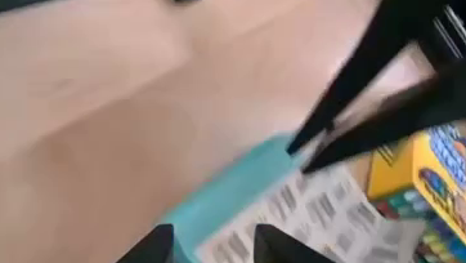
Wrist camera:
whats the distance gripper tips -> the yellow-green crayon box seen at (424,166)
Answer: approximately 17.5 centimeters
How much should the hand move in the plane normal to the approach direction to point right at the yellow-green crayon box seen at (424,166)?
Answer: 12.7 centimeters right; 2.4 centimeters down
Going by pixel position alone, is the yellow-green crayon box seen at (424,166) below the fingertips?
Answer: no
